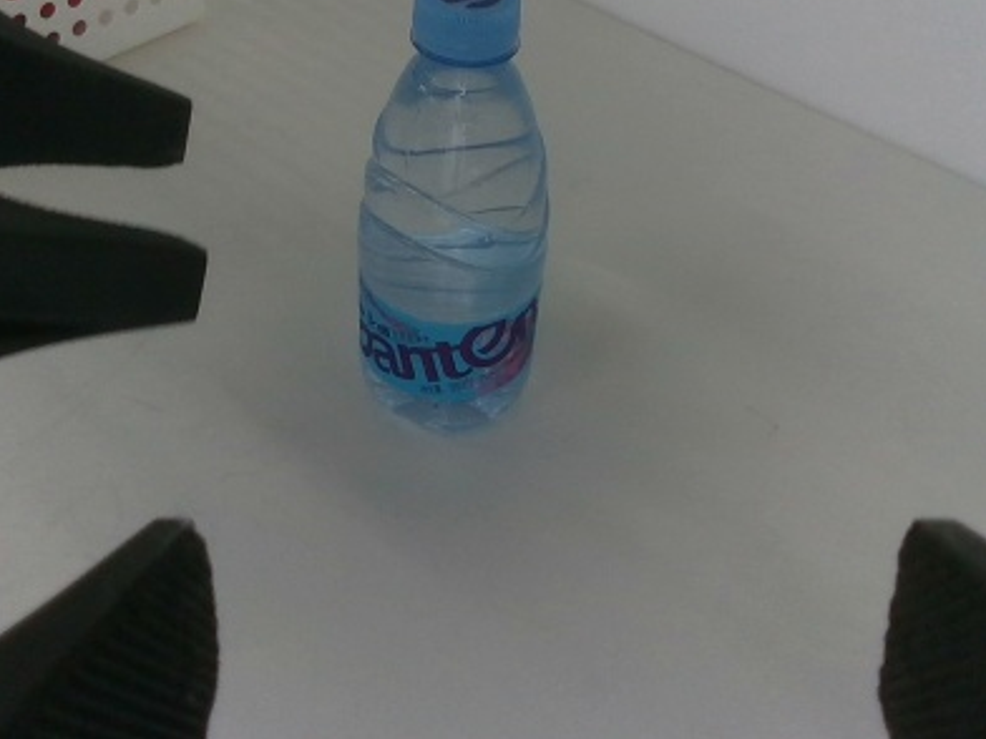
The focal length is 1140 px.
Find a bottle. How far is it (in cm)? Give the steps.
Pixel: (456, 174)
Edges: (366, 195), (547, 208)
Size in the image = √((547 - 366)² + (208 - 195)²) = 181 px
Real size ≈ 5.7 cm
Distance from the camera = focal length · real size / size in the image = 1140 · 5.7 / 181 = 35.9 cm
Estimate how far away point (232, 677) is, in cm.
34.1
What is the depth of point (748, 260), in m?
0.503
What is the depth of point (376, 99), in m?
0.579
